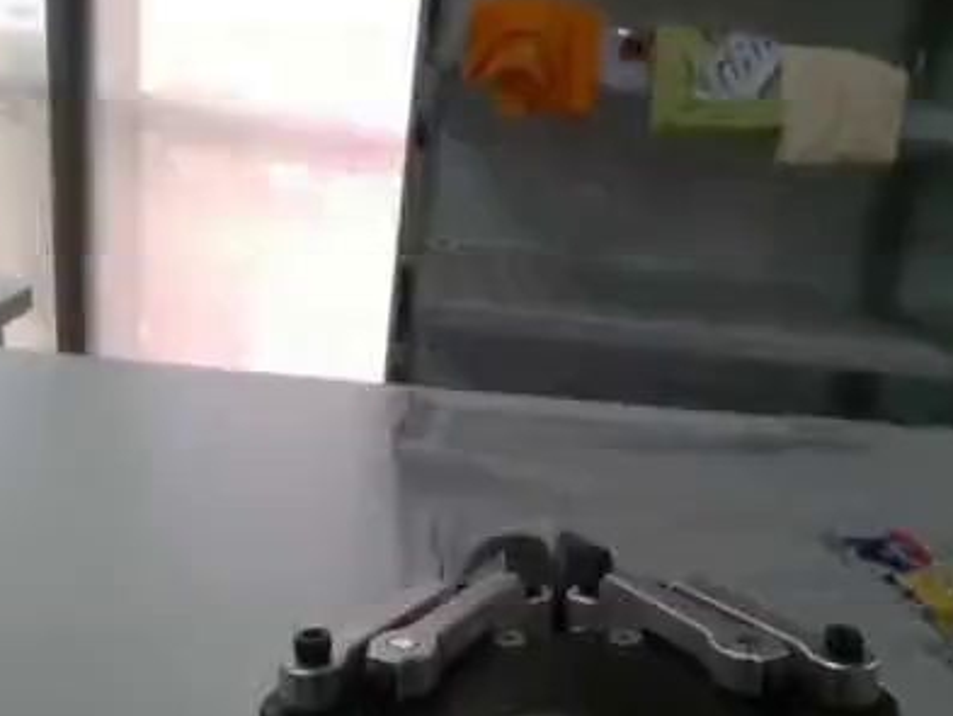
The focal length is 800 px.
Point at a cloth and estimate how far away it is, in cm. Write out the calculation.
Location: (532, 47)
Opposite edges: (464, 55), (597, 55)
Span in the image = 597 - 464 = 133 px
Real span ≈ 18.1 cm
Depth = focal length * real span / span in the image = 800 * 18.1 / 133 = 108.9 cm
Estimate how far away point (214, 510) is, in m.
0.42
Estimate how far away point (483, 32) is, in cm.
106.3
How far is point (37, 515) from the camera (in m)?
0.40
